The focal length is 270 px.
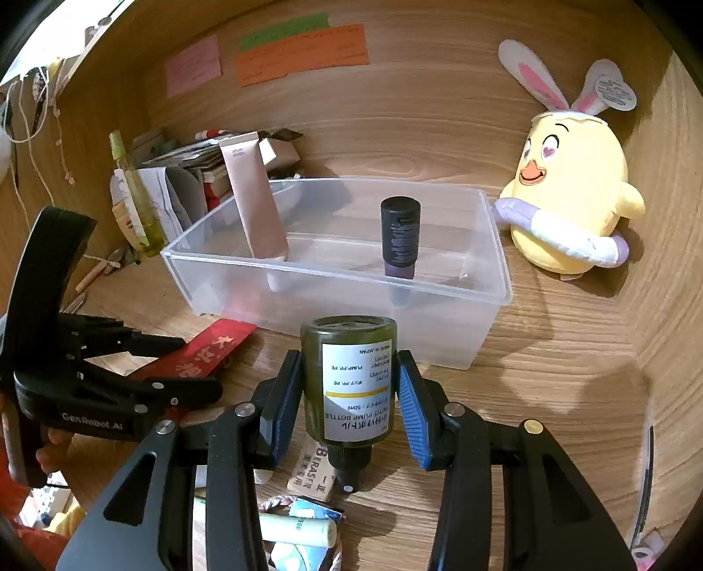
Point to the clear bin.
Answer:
(439, 325)

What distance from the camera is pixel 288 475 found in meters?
0.131

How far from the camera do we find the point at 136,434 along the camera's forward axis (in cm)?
8.8

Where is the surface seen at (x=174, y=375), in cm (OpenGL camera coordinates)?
(-12.4, -6.0, -16.0)

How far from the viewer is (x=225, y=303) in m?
0.216

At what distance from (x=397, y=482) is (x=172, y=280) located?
33.1 centimetres

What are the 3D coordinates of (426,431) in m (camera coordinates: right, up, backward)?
(0.023, -0.040, -0.068)

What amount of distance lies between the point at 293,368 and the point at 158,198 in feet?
1.187

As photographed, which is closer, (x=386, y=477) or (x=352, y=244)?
(x=386, y=477)

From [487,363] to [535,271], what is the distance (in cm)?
14.6

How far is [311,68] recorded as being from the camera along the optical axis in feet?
0.911

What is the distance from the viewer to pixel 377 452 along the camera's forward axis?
0.458 ft

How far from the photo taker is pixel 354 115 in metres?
0.314

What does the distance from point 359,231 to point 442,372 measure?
0.189 metres

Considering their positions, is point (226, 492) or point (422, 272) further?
point (422, 272)

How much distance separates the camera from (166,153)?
38.1 centimetres

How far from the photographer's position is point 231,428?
6.6 centimetres

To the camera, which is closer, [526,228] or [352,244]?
[526,228]
